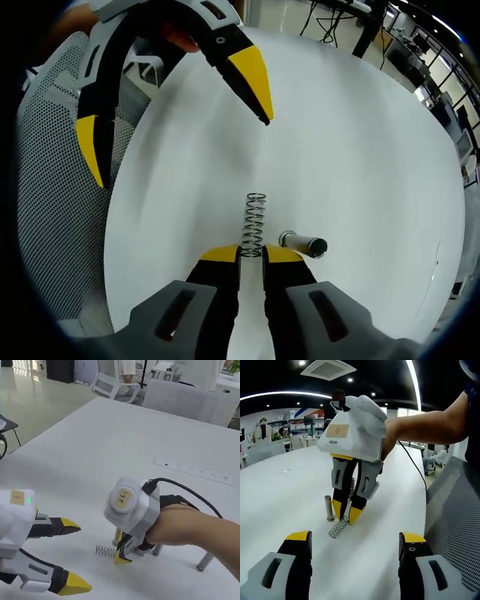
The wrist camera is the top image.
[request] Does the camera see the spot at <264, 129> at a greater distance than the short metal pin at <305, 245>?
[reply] Yes.
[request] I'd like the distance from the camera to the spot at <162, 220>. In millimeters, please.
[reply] About 126mm.
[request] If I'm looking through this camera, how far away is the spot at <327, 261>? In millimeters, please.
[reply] About 116mm.
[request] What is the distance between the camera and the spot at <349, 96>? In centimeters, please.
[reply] About 18.2cm.
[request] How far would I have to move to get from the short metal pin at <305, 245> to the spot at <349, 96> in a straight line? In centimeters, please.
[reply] About 23.2cm.
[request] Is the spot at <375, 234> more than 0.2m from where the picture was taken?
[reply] No.
